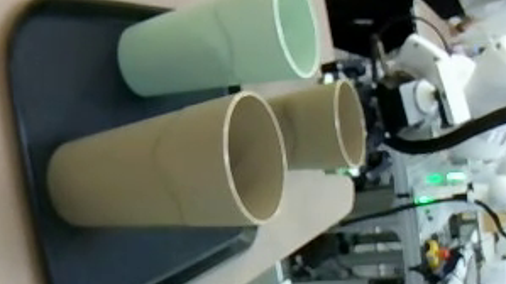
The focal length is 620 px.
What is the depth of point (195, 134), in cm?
36.2
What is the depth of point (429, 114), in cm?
72.5
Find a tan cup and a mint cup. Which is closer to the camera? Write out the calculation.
Tan cup: at (195, 166), depth ≈ 36.1 cm
Mint cup: at (254, 34), depth ≈ 44.4 cm
Depths: 36.1 < 44.4
Closer to the camera: tan cup
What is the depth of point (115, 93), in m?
0.515
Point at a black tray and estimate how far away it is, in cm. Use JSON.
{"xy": [105, 271], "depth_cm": 48.9}
